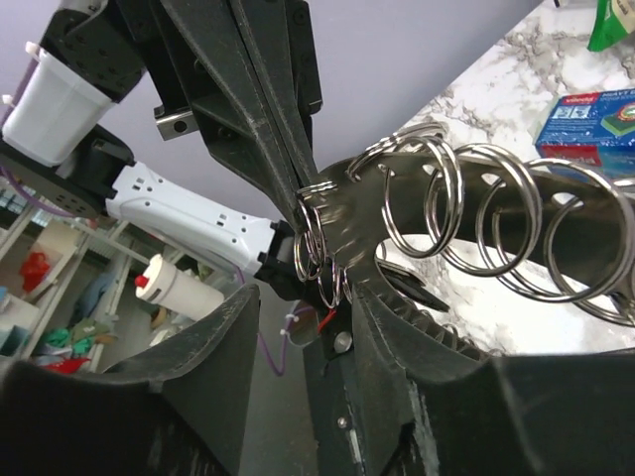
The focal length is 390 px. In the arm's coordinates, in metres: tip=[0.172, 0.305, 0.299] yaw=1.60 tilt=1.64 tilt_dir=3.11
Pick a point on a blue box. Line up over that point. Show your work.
Blue box: at (589, 128)
Spot straight below the gripper: (556, 460)
Offset right in the picture ≈ 0.153 m
Offset up in the picture ≈ 0.223 m
Picture right, in the arm's axes = (cos(yaw), sin(yaw)) = (cos(1.60), sin(1.60)) = (-0.029, 1.000)
Picture up, in the arm's axes = (-sin(yaw), cos(yaw)) = (-1.000, -0.029)
Move = offset right × picture right + offset up × picture up = 0.153 × (-0.029, 1.000) + 0.223 × (-1.000, -0.029) = (-0.227, 0.147) m
Goal = tip + move = (0.172, 0.305) + (-0.227, 0.147) = (-0.055, 0.452) m
Distance to move = √((-0.227)² + 0.147²) = 0.270 m
Already lined up (within 0.02 m)? 0.270 ≥ 0.02, so no
